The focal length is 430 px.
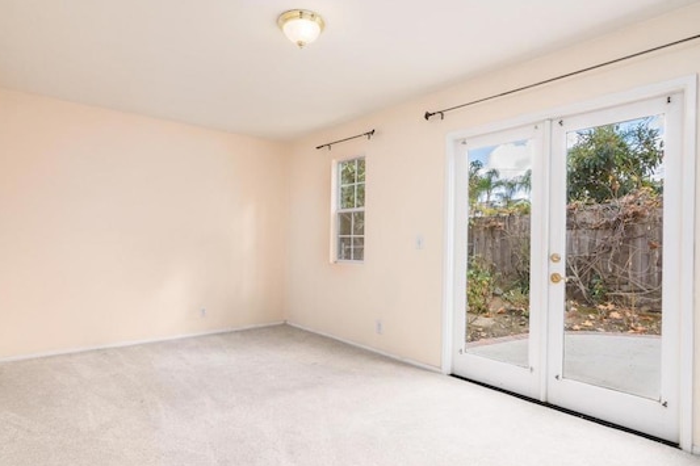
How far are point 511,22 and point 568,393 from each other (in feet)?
8.09

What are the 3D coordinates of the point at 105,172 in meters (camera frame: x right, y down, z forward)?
(-2.52, -0.62, 4.36)

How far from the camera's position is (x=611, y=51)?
285 cm

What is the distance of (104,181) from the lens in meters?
4.35

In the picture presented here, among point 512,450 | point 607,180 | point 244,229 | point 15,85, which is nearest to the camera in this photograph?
point 512,450

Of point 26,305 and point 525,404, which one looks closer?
point 525,404

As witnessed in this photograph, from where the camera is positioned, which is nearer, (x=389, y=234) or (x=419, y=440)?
(x=419, y=440)

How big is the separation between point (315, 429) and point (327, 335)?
2509 mm

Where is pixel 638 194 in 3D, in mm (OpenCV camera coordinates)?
(1797, -234, 2775)

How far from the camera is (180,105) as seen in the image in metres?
4.27

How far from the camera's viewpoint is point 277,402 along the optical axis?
2991mm

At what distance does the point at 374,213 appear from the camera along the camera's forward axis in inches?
176

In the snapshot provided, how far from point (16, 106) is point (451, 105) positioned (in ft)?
12.9

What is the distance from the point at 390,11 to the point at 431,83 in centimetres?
121

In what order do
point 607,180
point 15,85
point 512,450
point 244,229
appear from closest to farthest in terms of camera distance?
point 512,450
point 607,180
point 15,85
point 244,229

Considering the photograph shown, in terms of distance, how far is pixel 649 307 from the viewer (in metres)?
2.70

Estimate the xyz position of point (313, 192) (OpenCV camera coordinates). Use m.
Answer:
(-0.47, -0.51, 5.41)

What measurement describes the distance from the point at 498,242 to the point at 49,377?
379cm

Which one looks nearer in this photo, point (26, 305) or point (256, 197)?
point (26, 305)

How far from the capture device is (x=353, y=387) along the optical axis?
3.33 m

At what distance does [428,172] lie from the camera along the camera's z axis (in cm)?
394

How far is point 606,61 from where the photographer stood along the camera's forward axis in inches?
113

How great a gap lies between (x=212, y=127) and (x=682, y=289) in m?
4.63
